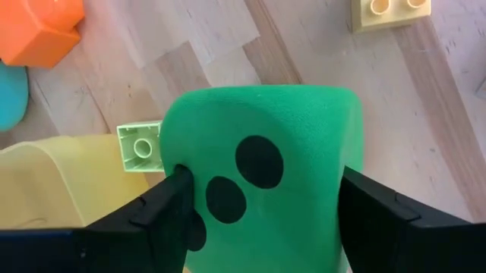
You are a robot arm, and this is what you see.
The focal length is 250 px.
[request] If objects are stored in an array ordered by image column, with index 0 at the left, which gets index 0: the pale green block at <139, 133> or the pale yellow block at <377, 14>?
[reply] The pale green block
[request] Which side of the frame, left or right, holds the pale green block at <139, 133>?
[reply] Left
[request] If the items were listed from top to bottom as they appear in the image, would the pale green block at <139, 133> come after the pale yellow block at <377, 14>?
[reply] Yes
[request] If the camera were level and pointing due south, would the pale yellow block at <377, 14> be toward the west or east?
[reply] West
